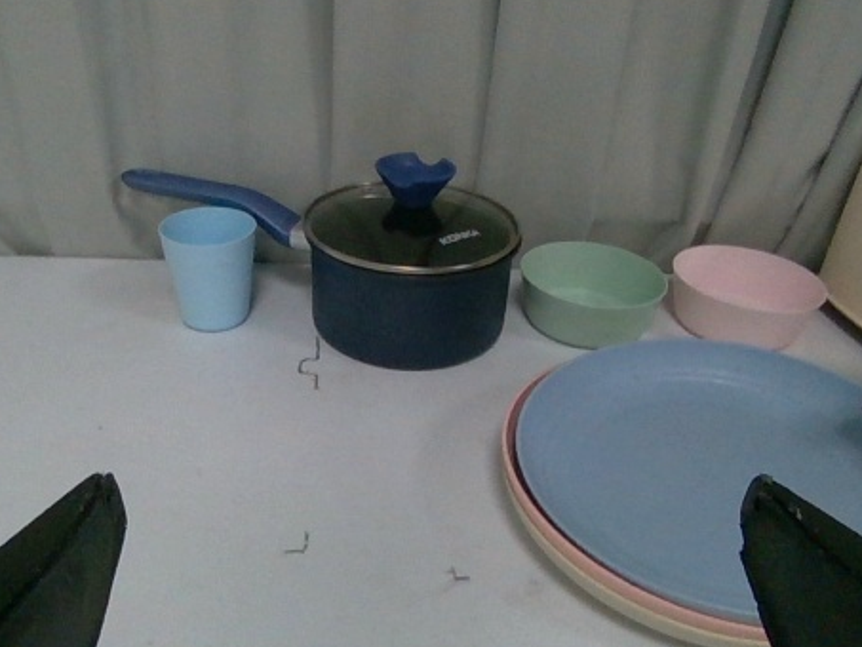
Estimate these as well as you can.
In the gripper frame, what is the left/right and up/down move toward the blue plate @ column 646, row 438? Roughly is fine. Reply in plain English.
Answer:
You'd move 19 centimeters right and 25 centimeters down.
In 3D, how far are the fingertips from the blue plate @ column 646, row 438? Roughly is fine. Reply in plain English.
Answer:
It's 44 centimeters.
